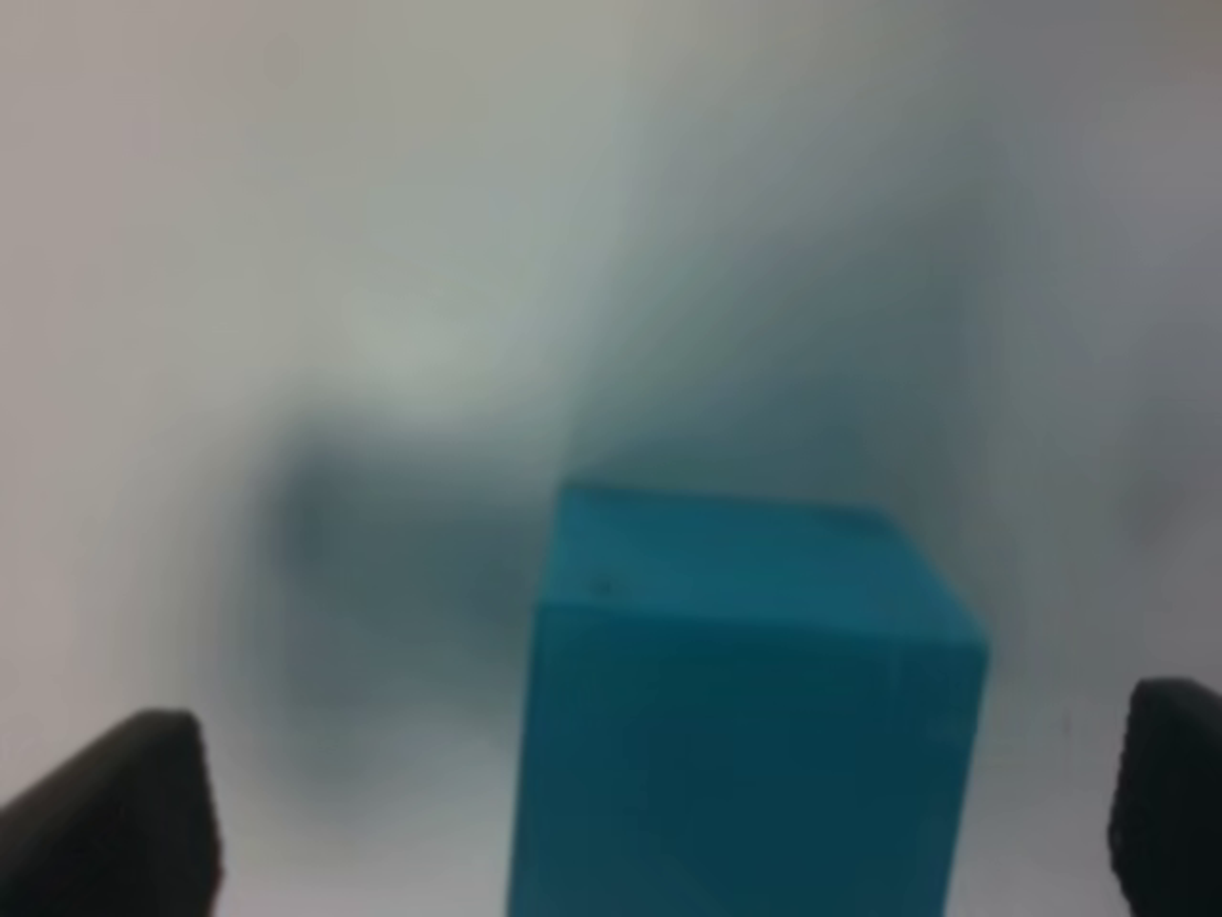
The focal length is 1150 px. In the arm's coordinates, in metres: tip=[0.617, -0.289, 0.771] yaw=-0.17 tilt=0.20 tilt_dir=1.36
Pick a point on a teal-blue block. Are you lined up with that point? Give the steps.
Teal-blue block: pixel (743, 705)
Where the gripper would land: (651, 761)
Offset right in the picture ≈ 0.008 m
Offset up in the picture ≈ 0.014 m
Picture right, in the arm's axes = (cos(yaw), sin(yaw)) = (cos(-0.17), sin(-0.17)) = (0.986, -0.169)
Picture up, in the arm's axes = (-sin(yaw), cos(yaw)) = (0.169, 0.986)
Move = offset right × picture right + offset up × picture up = 0.008 × (0.986, -0.169) + 0.014 × (0.169, 0.986) = (0.010, 0.012) m
New position = tip + move = (0.617, -0.289) + (0.010, 0.012) = (0.627, -0.277) m
Length of the move = √(0.010² + 0.012²) = 0.016 m
Lined up (within 0.02 m)? 0.016 < 0.02, so yes
